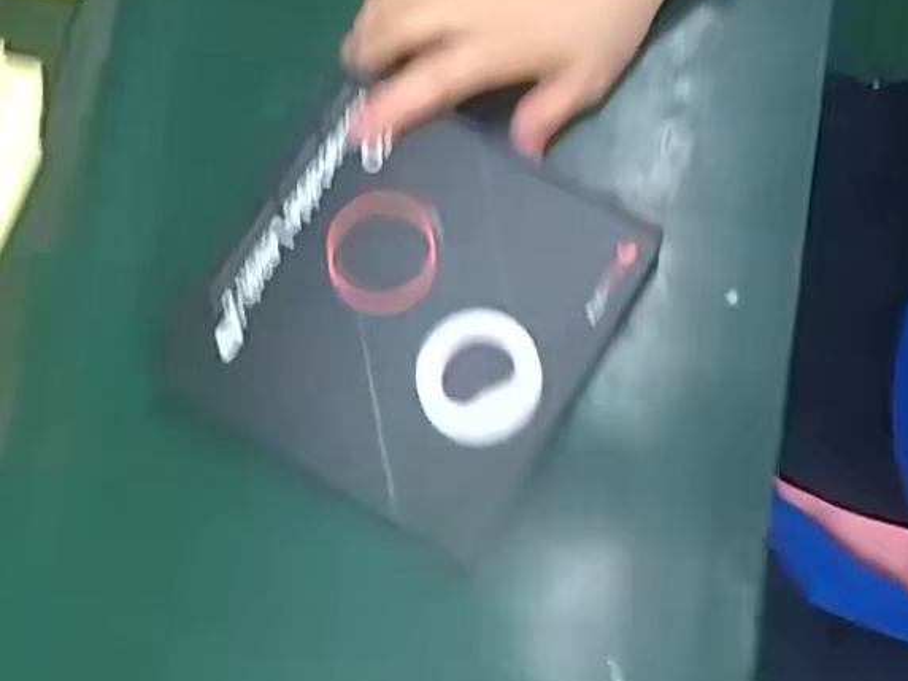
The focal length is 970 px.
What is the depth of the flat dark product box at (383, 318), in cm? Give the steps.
Edge pixels: (510, 91), (288, 457)
Physical span ≈ 16.9 cm
Span in the image = sqrt((510 - 288)^2 + (457 - 91)^2) = 428 px
Distance from the camera = focal length * physical span / span in the image = 970 * 16.9 / 428 = 38.3 cm
